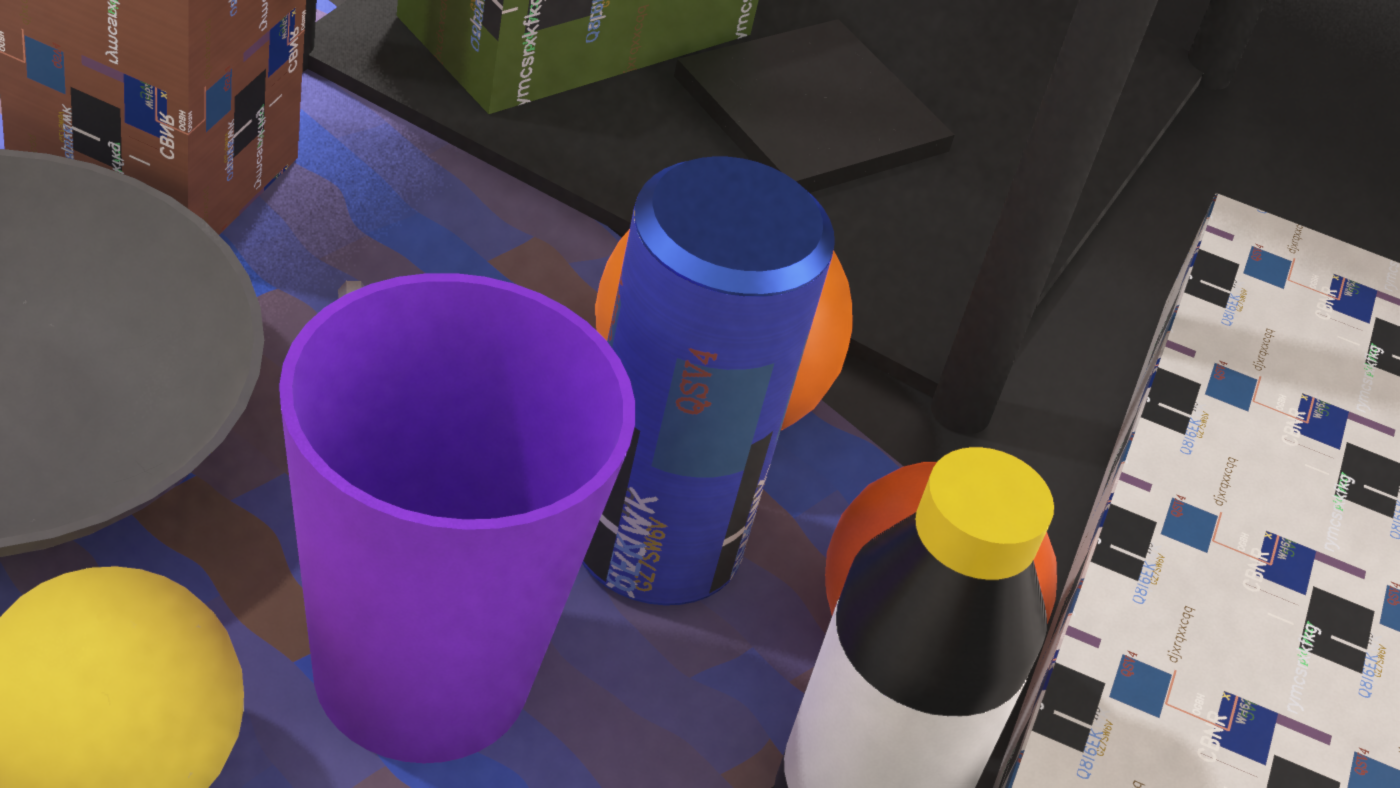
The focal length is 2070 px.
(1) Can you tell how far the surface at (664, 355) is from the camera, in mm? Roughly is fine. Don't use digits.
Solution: five hundred forty-two millimetres
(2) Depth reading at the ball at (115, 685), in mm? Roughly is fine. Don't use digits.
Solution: four hundred eighty-eight millimetres
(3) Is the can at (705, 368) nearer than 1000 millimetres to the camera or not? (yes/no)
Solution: yes
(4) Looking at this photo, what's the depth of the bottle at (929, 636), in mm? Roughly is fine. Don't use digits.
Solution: four hundred ninety-three millimetres
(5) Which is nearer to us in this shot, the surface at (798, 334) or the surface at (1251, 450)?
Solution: the surface at (798, 334)
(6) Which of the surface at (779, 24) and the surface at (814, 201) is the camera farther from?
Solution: the surface at (779, 24)
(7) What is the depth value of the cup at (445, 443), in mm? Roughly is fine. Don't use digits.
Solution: five hundred sixty-four millimetres
